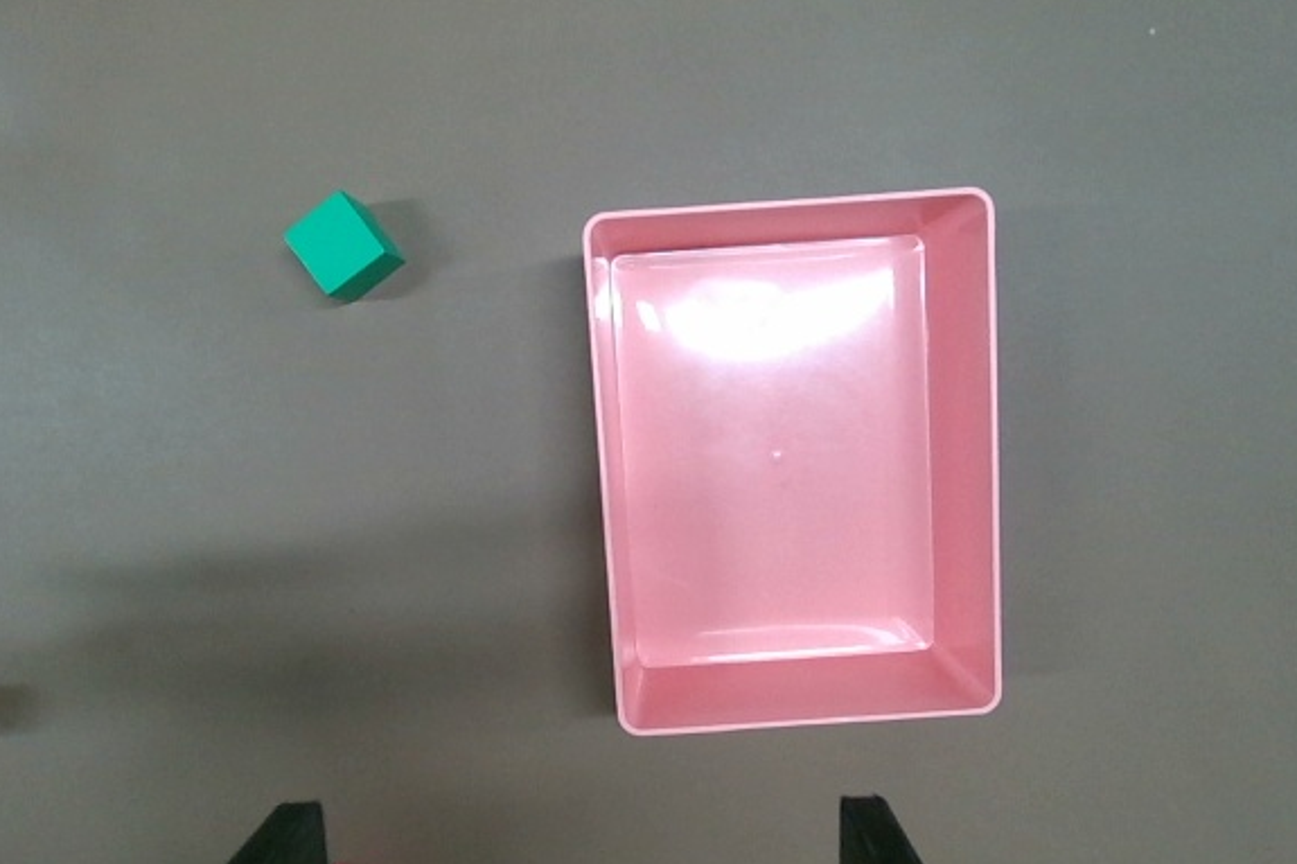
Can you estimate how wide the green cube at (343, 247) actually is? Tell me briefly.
It measures about 5.4 cm.
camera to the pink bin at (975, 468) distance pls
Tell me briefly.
Maybe 55.0 cm.
